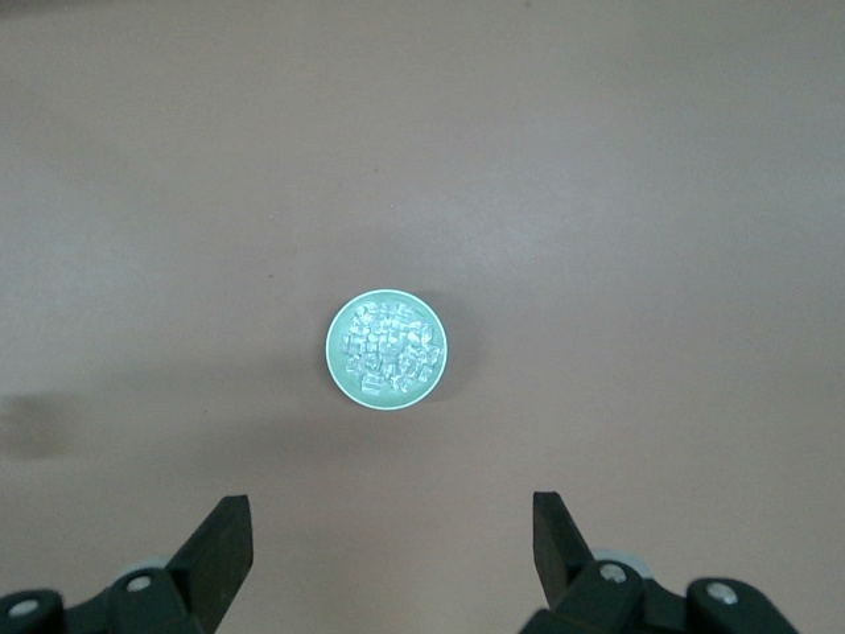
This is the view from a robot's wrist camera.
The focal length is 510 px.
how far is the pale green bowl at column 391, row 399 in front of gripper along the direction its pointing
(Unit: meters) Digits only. 0.420
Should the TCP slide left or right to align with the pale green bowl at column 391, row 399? left
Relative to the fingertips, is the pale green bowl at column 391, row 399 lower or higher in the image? higher
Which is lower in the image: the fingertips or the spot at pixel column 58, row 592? the spot at pixel column 58, row 592
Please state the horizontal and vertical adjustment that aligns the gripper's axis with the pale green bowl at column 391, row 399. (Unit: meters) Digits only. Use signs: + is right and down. [-0.025, 0.082]
